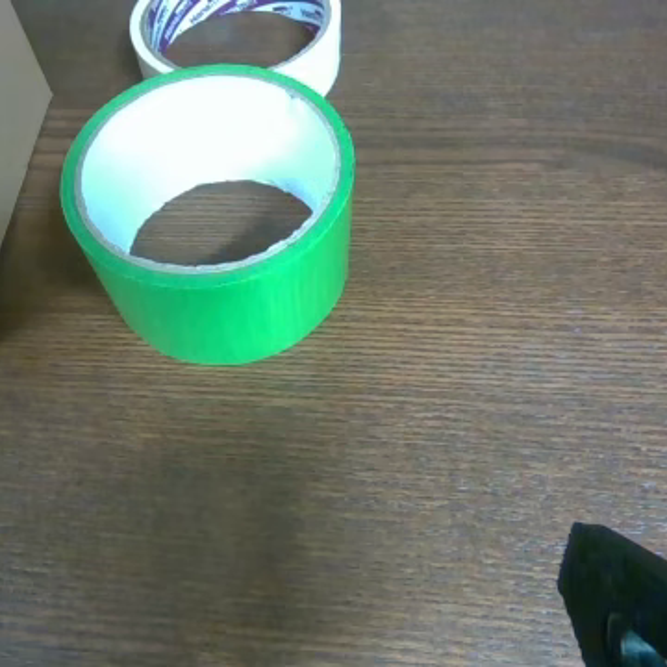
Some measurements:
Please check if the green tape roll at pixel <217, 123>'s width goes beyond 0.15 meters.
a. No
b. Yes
a. No
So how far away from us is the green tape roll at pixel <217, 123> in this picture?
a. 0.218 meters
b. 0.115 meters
a. 0.218 meters
